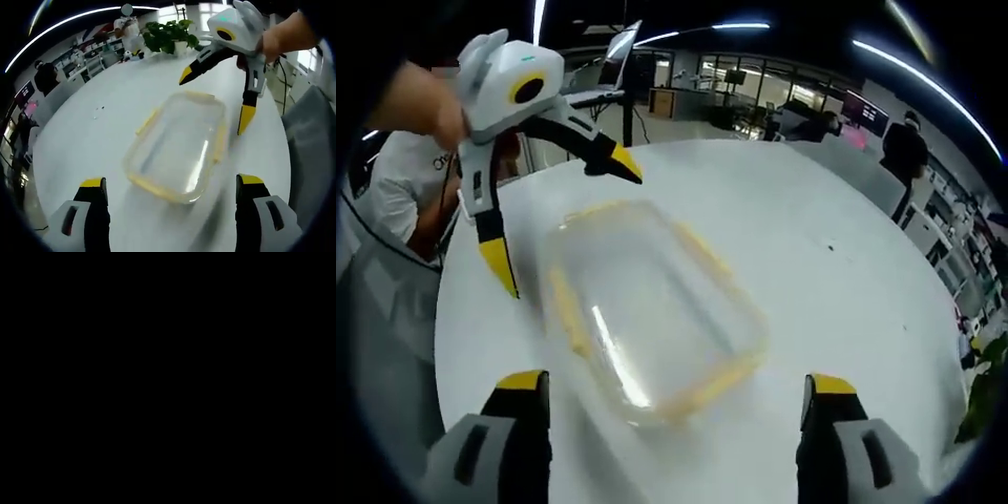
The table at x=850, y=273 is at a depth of 10.7 inches.
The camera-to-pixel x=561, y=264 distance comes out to 9.3 inches.
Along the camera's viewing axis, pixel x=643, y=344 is 7.3 inches out.
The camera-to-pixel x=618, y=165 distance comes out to 7.7 inches.
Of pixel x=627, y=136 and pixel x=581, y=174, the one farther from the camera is pixel x=627, y=136.
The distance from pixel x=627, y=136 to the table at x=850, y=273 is 31.9 inches.
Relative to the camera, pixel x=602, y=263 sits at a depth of 9.6 inches.
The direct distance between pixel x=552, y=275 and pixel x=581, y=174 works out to 10.6 inches.
